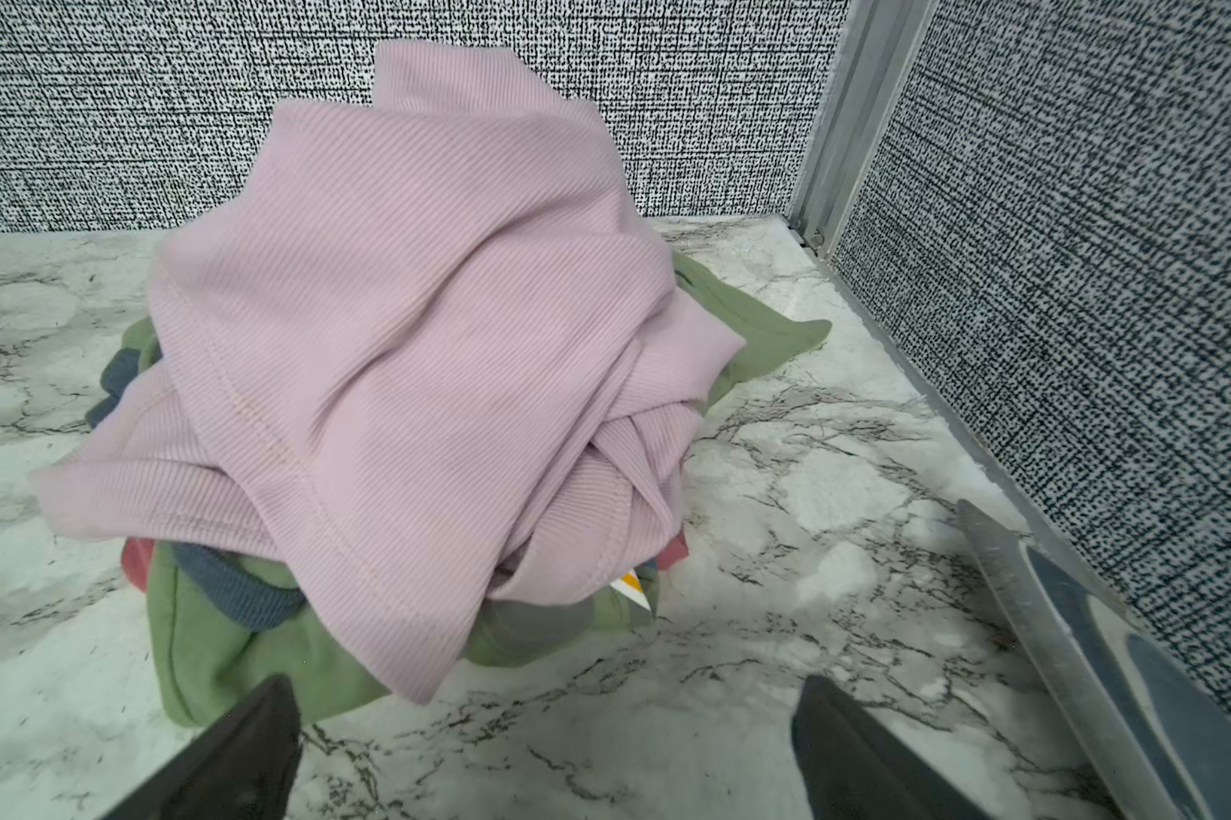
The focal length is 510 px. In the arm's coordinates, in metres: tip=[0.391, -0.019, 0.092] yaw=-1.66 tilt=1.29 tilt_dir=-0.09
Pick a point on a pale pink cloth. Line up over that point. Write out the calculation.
Pale pink cloth: pixel (411, 313)
Where the gripper would land: (544, 814)
Gap right in the picture ~ -0.034 m
Gap up in the picture ~ 0.080 m
Picture right, in the arm's axes = (cos(yaw), sin(yaw)) = (cos(-1.66), sin(-1.66)) = (-0.089, -0.996)
Picture up, in the arm's axes = (-sin(yaw), cos(yaw)) = (0.996, -0.089)
Move = gap right * picture right + gap up * picture up = -0.034 * (-0.089, -0.996) + 0.080 * (0.996, -0.089) = (0.083, 0.027) m
Target = tip + move = (0.391, -0.019) + (0.083, 0.027) = (0.474, 0.008) m
Length of the move = sqrt(0.083**2 + 0.027**2) = 0.087 m
Lined up to begin with (within 0.02 m)? 0.087 >= 0.02, so no
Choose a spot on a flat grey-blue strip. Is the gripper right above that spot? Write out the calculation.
Flat grey-blue strip: pixel (1129, 689)
Where the gripper would land: (544, 814)
Gap right in the picture ~ 0.179 m
Gap up in the picture ~ 0.025 m
Picture right, in the arm's axes = (cos(yaw), sin(yaw)) = (cos(-1.66), sin(-1.66)) = (-0.089, -0.996)
Picture up, in the arm's axes = (-sin(yaw), cos(yaw)) = (0.996, -0.089)
Move = gap right * picture right + gap up * picture up = 0.179 * (-0.089, -0.996) + 0.025 * (0.996, -0.089) = (0.009, -0.181) m
Target = tip + move = (0.391, -0.019) + (0.009, -0.181) = (0.400, -0.200) m
Length of the move = sqrt(0.009**2 + (-0.181)**2) = 0.181 m
Lined up (within 0.02 m)? 0.181 >= 0.02, so no
